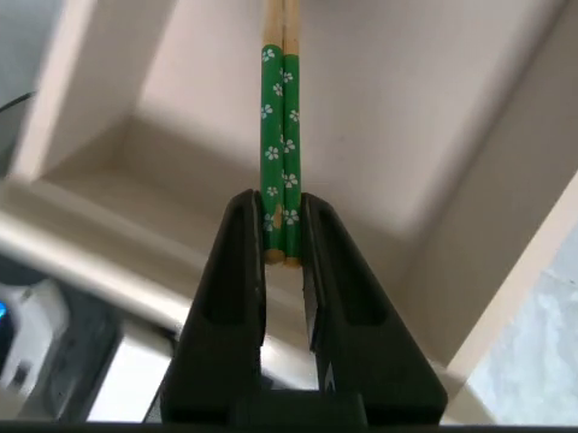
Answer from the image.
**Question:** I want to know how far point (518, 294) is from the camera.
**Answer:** The estimated depth of point (518, 294) from the camera is 272 millimeters.

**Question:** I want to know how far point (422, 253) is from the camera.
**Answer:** The estimated depth of point (422, 253) from the camera is 397 millimeters.

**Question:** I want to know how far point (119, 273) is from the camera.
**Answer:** The estimated depth of point (119, 273) from the camera is 220 millimeters.

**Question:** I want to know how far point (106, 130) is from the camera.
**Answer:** The estimated depth of point (106, 130) from the camera is 327 millimeters.

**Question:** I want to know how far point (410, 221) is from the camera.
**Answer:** The estimated depth of point (410, 221) from the camera is 403 millimeters.

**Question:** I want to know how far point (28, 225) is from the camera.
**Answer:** The estimated depth of point (28, 225) from the camera is 213 millimeters.

